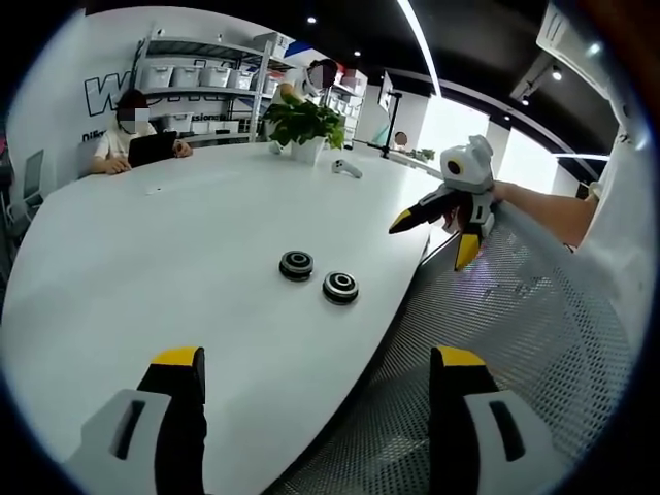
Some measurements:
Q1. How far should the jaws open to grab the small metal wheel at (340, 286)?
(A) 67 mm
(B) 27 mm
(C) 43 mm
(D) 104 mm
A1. (C) 43 mm

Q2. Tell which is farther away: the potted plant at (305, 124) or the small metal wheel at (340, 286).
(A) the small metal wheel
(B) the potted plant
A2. (B) the potted plant

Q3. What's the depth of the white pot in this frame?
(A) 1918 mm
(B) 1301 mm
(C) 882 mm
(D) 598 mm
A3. (C) 882 mm

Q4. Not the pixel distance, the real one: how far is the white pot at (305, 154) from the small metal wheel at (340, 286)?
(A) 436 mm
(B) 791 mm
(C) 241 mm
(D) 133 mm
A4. (B) 791 mm

